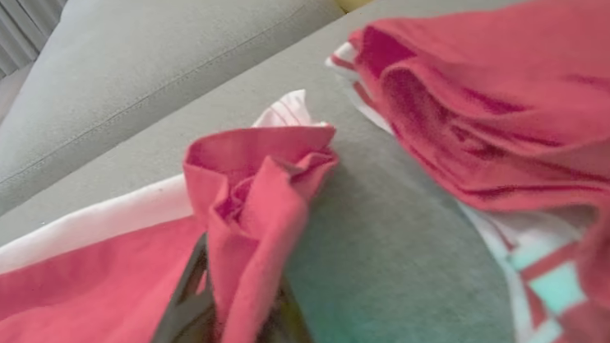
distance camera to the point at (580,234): 10.4cm
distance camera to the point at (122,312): 13.8cm
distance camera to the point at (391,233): 15.0cm
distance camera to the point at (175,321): 7.1cm
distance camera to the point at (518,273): 12.3cm
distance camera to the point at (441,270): 13.4cm
